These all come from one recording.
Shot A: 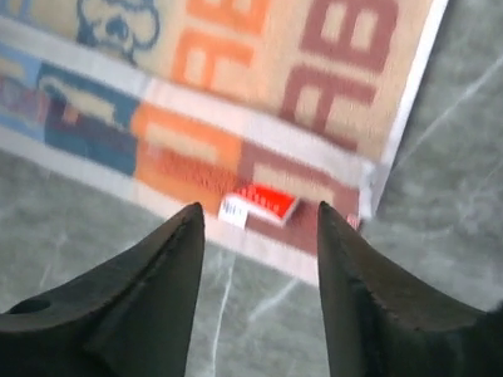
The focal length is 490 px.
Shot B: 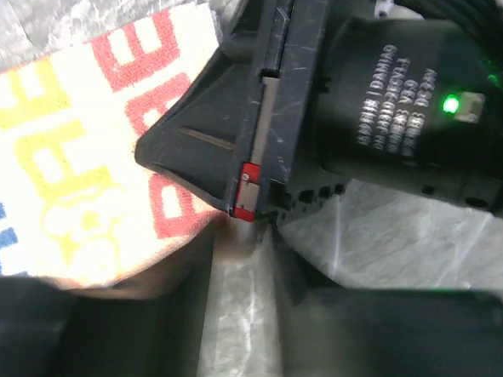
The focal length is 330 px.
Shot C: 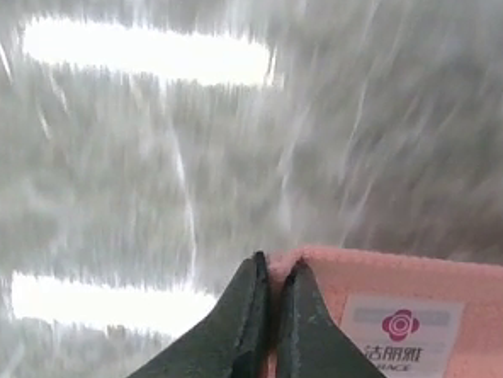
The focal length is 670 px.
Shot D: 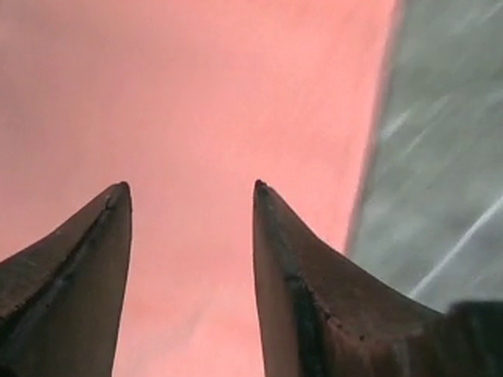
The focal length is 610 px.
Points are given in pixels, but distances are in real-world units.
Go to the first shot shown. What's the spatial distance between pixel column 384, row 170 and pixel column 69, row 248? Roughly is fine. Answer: Around 0.20 m.
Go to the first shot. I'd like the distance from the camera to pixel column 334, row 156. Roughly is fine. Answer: Around 0.22 m.
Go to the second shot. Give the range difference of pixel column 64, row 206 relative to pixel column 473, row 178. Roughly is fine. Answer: Around 0.10 m.
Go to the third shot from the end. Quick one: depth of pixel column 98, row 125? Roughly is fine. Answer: Around 0.18 m.
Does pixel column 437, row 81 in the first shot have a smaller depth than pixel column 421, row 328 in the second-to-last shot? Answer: Nope.
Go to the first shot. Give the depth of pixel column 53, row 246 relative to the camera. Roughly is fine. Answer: Around 0.32 m.
